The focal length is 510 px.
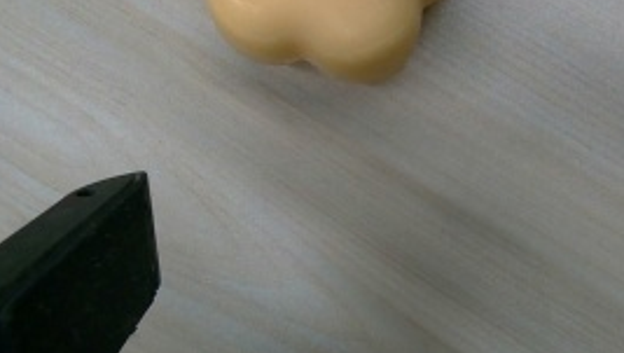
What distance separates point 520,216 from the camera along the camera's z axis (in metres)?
0.139

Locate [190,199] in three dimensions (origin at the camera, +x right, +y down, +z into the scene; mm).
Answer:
(-36, 7, 155)

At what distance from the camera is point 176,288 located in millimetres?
158

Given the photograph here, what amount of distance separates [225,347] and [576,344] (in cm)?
10.2

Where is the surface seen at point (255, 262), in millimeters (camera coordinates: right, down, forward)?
(-16, 25, 153)

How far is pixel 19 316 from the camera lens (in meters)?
0.061

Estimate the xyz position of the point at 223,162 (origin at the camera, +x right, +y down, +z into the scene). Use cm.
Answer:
(-2.6, -0.4, 15.2)

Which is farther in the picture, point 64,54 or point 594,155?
point 64,54

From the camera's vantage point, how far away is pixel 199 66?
151 millimetres

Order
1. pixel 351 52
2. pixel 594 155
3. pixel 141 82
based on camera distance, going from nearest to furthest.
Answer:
pixel 351 52 → pixel 594 155 → pixel 141 82

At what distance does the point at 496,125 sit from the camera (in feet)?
0.454

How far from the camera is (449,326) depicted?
145mm

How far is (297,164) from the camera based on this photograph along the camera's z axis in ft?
0.488

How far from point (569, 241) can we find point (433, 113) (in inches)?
2.07

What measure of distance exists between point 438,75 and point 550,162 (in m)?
0.040

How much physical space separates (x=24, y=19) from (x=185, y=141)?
62mm

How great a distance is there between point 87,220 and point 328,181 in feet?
0.263

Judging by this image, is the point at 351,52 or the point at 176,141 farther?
the point at 176,141

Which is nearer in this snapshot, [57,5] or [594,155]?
[594,155]

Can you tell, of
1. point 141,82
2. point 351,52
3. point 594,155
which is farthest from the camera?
point 141,82

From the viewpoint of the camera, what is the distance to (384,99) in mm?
143

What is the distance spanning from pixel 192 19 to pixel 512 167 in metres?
0.102

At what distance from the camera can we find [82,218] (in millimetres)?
77
